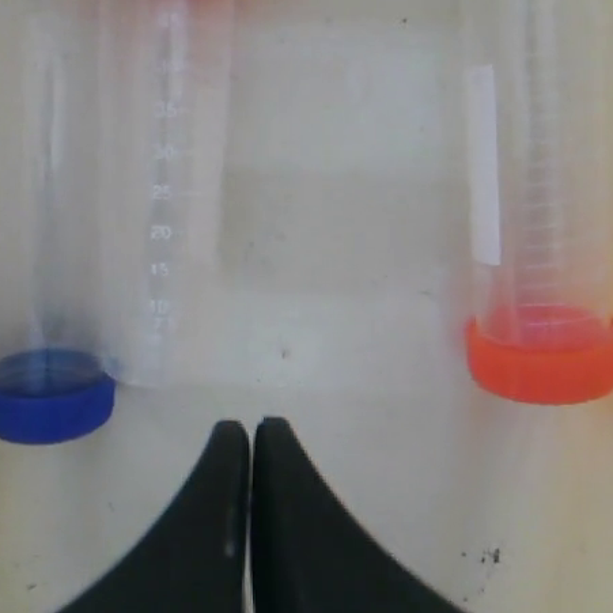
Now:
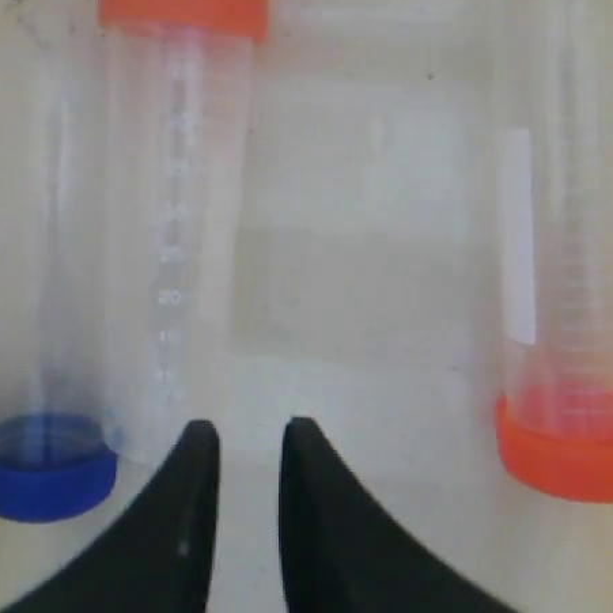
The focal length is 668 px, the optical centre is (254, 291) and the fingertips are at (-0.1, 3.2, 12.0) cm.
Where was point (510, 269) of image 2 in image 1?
[477, 198]
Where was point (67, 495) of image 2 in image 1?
[69, 419]
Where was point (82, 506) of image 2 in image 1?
[84, 428]
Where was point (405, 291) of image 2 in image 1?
[381, 224]
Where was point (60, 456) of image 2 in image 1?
[61, 385]
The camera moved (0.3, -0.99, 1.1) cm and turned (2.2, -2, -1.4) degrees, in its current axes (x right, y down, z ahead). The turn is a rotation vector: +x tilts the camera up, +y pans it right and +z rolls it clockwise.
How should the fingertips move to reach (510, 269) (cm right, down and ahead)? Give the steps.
Match in image 1: (477, 198)
Lens distortion: small
With the camera's turn undone = (477, 198) rotated by (-2.2, 2, 1.4) degrees = (504, 229)
Parallax in y = 229 - 269 = -40 px
Pixels from centre = 229 - 291 = -62 px
Depth = (focal length × move down - pixels from centre × move ahead) / parallax = (668 × (-0.99) - (-62) × 1.1) / (-40) = (-661.32 - (-68.2)) / (-40) = -593.12 / (-40) = 14.8 cm
Right of the camera = (x - centre x) × depth / focal length = (510 - 254) × 14.8 / 668 = 5.7 cm
Down from the camera = (y - centre y) × depth / focal length = (269 - 291) × 14.8 / 668 = -0.5 cm
From the fingertips = (right, down, depth) - fingertips = (5.7, -0.5, 14.8) - (-0.1, 3.2, 12.0) = (5.8, -3.7, 2.8) cm
Would the fingertips close on that exact spot? no
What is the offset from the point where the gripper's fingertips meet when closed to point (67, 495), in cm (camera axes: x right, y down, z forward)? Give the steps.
Match in image 1: (69, 419)
Lens distortion: small
With the camera's turn undone = (69, 419) rotated by (-2.2, 2, 1.4) degrees = (89, 440)
Parallax in y = 440 - 495 = -55 px
Pixels from centre = 440 - 291 = 149 px
Depth = (focal length × move down - pixels from centre × move ahead) / parallax = (668 × (-0.99) - 149 × 1.1) / (-55) = (-661.32 - 163.9) / (-55) = -825.22 / (-55) = 15.0 cm
Right of the camera = (x - centre x) × depth / focal length = (67 - 254) × 15.0 / 668 = -4.2 cm
Down from the camera = (y - centre y) × depth / focal length = (495 - 291) × 15.0 / 668 = 4.6 cm
From the fingertips = (right, down, depth) - fingertips = (-4.2, 4.6, 15.0) - (-0.1, 3.2, 12.0) = (-4.1, 1.4, 3.0) cm
Would the fingertips close on that exact spot? no
